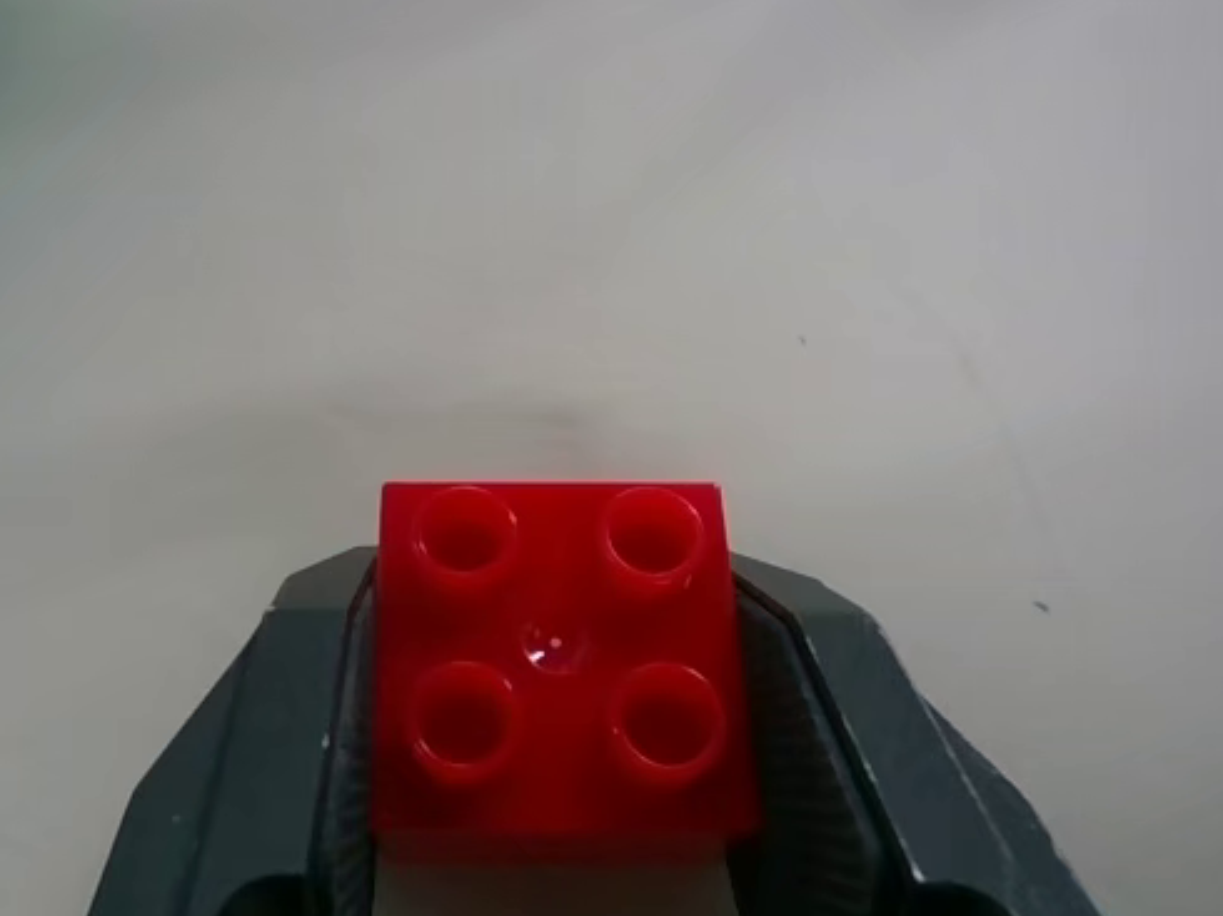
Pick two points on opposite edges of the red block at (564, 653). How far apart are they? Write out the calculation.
Physical size ≈ 3.3 cm
Edge pixels: (564, 482), (564, 859)
Apparent size = 859 − 482 = 377 px
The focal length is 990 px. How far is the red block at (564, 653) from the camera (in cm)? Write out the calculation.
Depth = focal length × physical size / apparent size = 990 × 3.3 / 377 = 8.7 cm
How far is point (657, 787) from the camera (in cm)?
7.8
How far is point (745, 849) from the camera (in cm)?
8.3
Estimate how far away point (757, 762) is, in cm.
8.0
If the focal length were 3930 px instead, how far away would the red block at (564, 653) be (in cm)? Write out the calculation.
Depth = focal length × physical size / apparent size = 3930 × 3.3 / 377 = 34.4 cm
